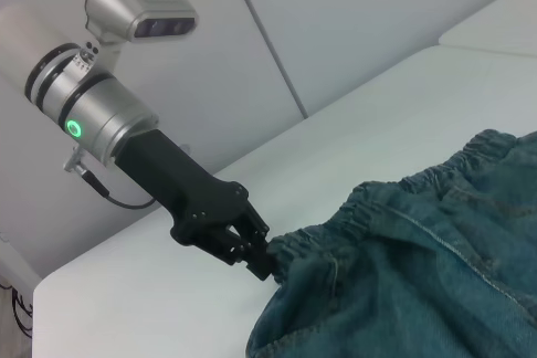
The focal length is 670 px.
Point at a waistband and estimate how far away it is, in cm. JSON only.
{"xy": [349, 224], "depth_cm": 54.0}
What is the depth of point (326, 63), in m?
0.874
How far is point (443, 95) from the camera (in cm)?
74.4
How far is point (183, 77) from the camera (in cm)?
80.1
